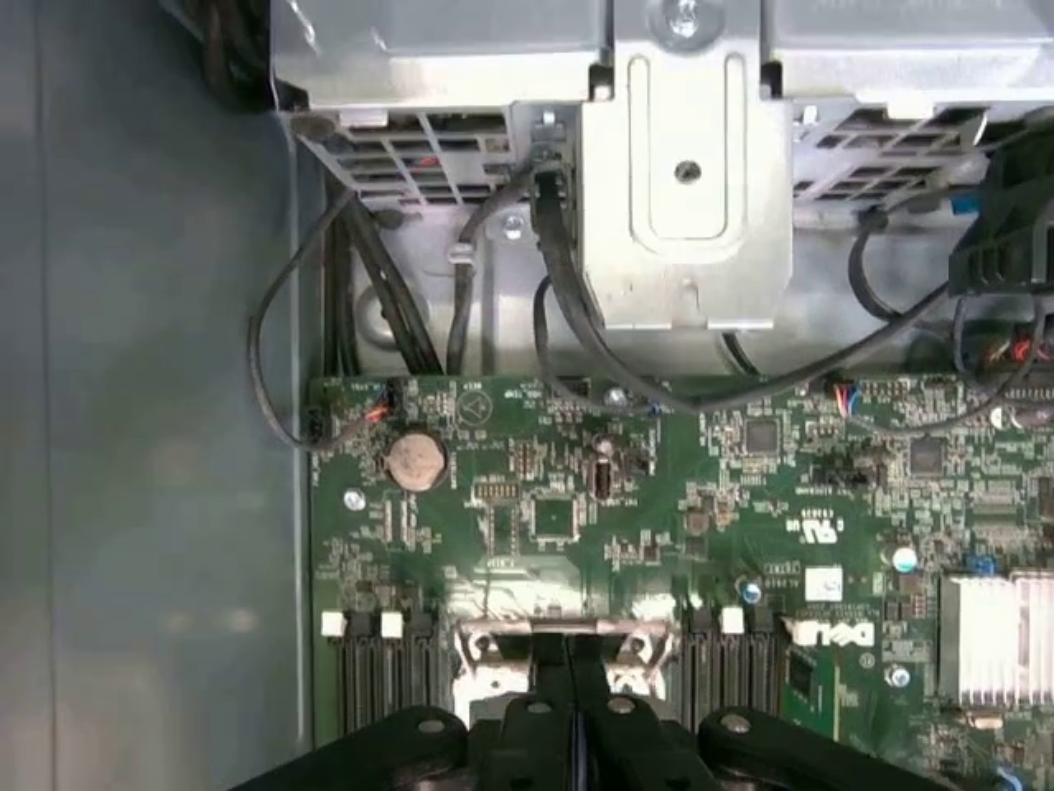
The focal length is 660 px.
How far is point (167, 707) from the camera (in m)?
0.151
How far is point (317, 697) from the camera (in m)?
0.237
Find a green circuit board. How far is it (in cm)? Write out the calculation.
Position in the image: (557, 510)
Endpoints: (311, 509), (941, 590)
Size in pixels = sqrt((941 - 311)^2 + (590 - 509)^2) = 635 px
True size ≈ 22.8 cm
Distance = focal length * true size / size in pixels = 660 * 22.8 / 635 = 23.7 cm
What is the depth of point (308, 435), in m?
0.227
